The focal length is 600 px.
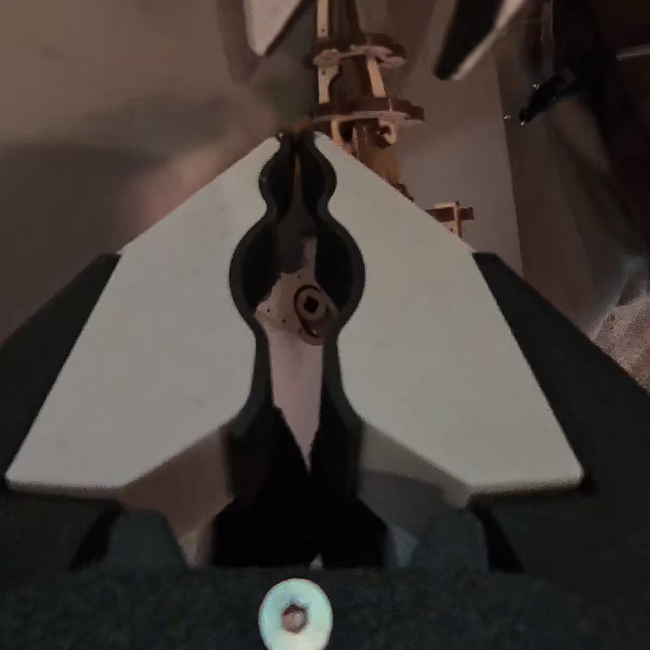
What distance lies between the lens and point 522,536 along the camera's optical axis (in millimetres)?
66

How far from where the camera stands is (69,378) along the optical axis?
0.077 metres

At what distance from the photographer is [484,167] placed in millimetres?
235

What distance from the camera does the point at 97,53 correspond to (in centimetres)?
12.7

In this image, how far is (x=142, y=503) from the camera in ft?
0.223

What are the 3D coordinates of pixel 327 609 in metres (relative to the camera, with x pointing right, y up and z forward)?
(0.000, -0.023, 0.057)

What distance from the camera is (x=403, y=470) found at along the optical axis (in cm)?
7.3

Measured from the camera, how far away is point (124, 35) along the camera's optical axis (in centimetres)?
13.0

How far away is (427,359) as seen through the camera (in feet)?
0.267

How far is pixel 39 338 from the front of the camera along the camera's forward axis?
82 millimetres

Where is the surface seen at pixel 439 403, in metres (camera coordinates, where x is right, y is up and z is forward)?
(0.014, -0.008, 0.077)
